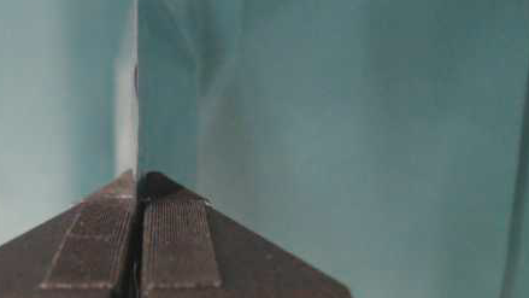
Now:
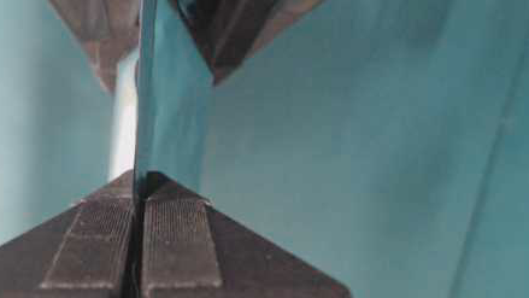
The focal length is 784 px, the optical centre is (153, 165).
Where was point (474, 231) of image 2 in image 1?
[507, 225]
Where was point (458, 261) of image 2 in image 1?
[495, 259]
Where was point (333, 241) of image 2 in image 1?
[358, 245]
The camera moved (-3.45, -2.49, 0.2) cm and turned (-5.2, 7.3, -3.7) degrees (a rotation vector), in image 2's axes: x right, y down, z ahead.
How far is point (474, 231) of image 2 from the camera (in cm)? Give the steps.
Same point in image 1: (507, 225)
Lens distortion: small
Corrected for the turn = (507, 225) rotated by (5.2, -7.3, 3.7) degrees = (390, 171)
Disparity in x = 390 - 474 = -84 px
Pixels from centre = 390 - 153 = 237 px
Depth = (focal length × move right - pixels from centre × move ahead) / disparity = (784 × (-3.45) - 237 × 0.2) / (-84) = (-2704.8 - 47.4) / (-84) = -2752.2 / (-84) = 32.8 cm
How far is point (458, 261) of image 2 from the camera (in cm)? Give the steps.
Same point in image 1: (495, 259)
Lens distortion: small
Corrected for the turn = (495, 259) rotated by (5.2, -7.3, 3.7) degrees = (376, 202)
Disparity in x = 376 - 458 = -82 px
Pixels from centre = 376 - 153 = 223 px
Depth = (focal length × move right - pixels from centre × move ahead) / disparity = (784 × (-3.45) - 223 × 0.2) / (-82) = (-2704.8 - 44.6) / (-82) = -2749.4 / (-82) = 33.5 cm
